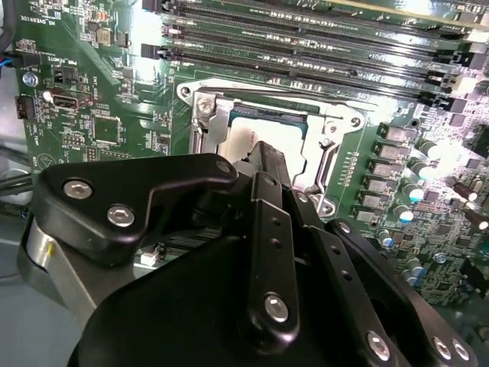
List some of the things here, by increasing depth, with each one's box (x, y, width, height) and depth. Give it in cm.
1. black memory slot: [180, 3, 256, 54], 14.7 cm
2. black memory slot: [176, 26, 252, 53], 15.2 cm
3. green motherboard: [14, 0, 475, 305], 15.5 cm
4. black memory slot: [164, 47, 256, 52], 15.6 cm
5. cylindrical capacitor: [419, 141, 23, 19], 16.2 cm
6. cylindrical capacitor: [410, 161, 25, 19], 16.6 cm
7. cylindrical capacitor: [453, 183, 25, 19], 17.1 cm
8. cylindrical capacitor: [402, 183, 22, 19], 17.3 cm
9. cylindrical capacitor: [465, 209, 24, 21], 17.4 cm
10. cylindrical capacitor: [393, 204, 20, 19], 17.8 cm
11. cylindrical capacitor: [377, 229, 17, 19], 18.7 cm
12. white plastic connector: [141, 251, 17, 16], 19.2 cm
13. cylindrical capacitor: [407, 258, 17, 20], 19.6 cm
14. cylindrical capacitor: [402, 269, 15, 17], 20.0 cm

